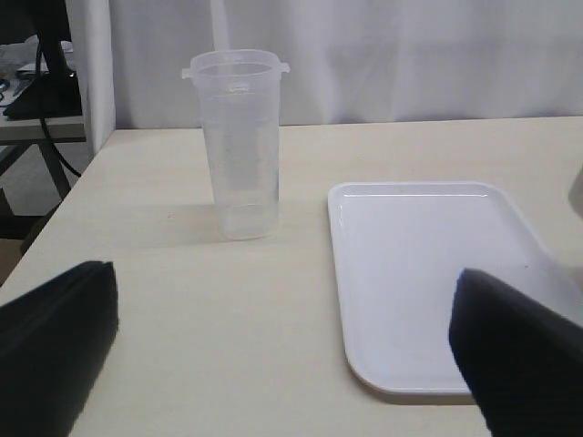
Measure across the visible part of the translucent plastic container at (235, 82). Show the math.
Real size ≈ 17.4 cm
Edge pixels: (230, 51), (272, 229)
Size in pixels = sqrt((272 - 230)^2 + (229 - 51)^2) = 183 px
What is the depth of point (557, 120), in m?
0.678
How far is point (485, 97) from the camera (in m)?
0.672
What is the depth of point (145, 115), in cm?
67.5
